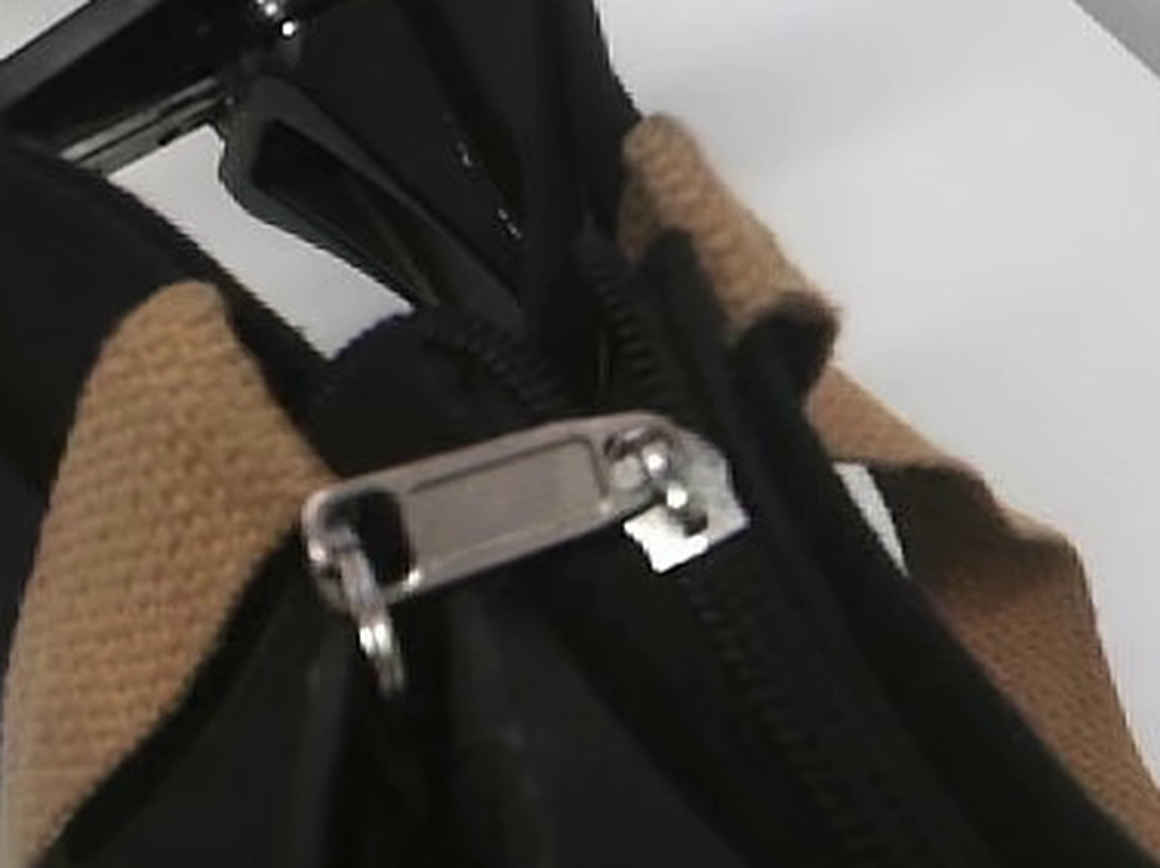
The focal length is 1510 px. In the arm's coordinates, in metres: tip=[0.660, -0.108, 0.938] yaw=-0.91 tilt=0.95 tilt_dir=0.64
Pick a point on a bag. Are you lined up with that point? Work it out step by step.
Bag: at (573, 823)
Going straight down, the gripper lands at: (412, 718)
Error right in the picture ≈ 0.007 m
Error up in the picture ≈ -0.017 m
Picture right, in the arm's axes = (cos(yaw), sin(yaw)) = (cos(-0.91), sin(-0.91)) = (0.614, -0.790)
Picture up, in the arm's axes = (-sin(yaw), cos(yaw)) = (0.790, 0.614)
Move = error right × picture right + error up × picture up = 0.007 × (0.614, -0.790) + (-0.017) × (0.790, 0.614) = (-0.009, -0.016) m
Goal = tip + move = (0.660, -0.108) + (-0.009, -0.016) = (0.651, -0.124) m
Distance to move = √((-0.009)² + (-0.016)²) = 0.018 m
Lined up (within 0.02 m)? 0.018 < 0.02, so yes
